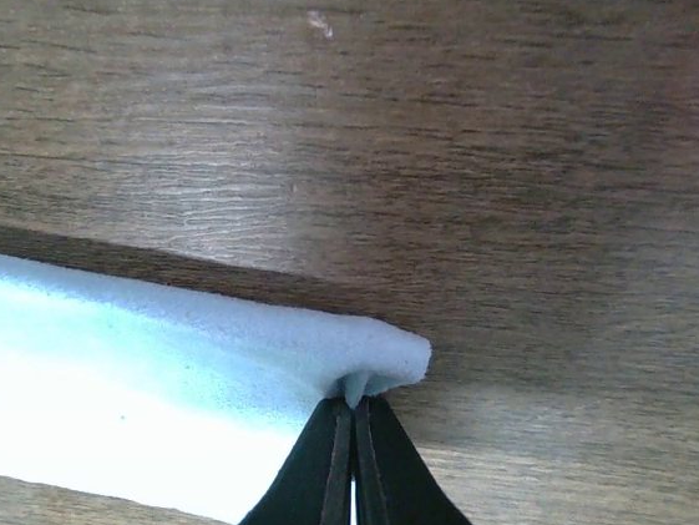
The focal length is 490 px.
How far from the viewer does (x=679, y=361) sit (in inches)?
3.22

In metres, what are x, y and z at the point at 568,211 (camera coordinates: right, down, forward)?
(0.033, -0.008, 0.072)

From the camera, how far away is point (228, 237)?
3.22 inches

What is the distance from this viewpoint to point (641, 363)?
83 mm

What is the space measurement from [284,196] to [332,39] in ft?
0.080

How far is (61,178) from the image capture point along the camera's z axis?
0.265 feet

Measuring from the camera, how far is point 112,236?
0.278ft

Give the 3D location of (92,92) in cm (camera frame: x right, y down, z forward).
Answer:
(-3.9, -2.6, 7.3)

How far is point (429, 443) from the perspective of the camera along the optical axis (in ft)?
0.321

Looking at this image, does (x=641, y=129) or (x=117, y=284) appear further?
(x=117, y=284)

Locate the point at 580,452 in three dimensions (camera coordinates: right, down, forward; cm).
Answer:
(4.4, 3.6, 9.4)

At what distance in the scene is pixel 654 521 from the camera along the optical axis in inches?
3.93

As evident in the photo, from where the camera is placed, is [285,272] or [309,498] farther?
[285,272]

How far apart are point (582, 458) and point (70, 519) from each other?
0.127 metres

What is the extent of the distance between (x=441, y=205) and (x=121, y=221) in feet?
0.178

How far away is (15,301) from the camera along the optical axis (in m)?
0.090

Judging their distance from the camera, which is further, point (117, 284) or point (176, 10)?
point (117, 284)

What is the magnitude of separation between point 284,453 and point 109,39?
0.267 feet

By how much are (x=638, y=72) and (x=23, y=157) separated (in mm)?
94

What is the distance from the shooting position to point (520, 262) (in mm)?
77

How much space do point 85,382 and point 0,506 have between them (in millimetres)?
64
